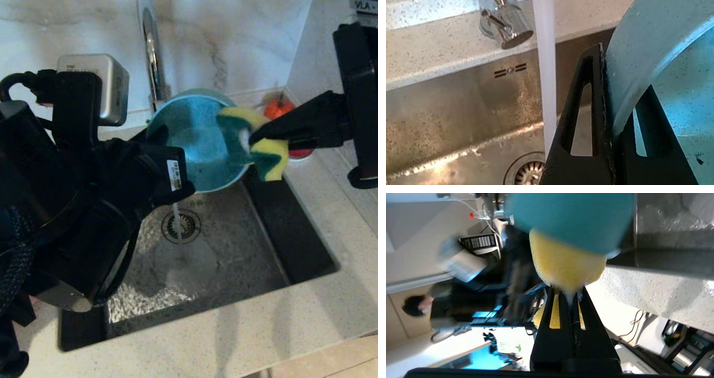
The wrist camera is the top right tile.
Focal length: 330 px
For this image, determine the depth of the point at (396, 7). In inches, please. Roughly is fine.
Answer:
18 in
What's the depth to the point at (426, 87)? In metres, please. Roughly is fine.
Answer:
0.45 m
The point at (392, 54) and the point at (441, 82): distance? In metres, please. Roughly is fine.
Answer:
0.07 m
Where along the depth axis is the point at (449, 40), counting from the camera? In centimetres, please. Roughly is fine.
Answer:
46 cm
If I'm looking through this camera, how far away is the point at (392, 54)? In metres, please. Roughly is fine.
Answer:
0.44 m
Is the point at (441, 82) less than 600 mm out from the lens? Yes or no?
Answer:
yes
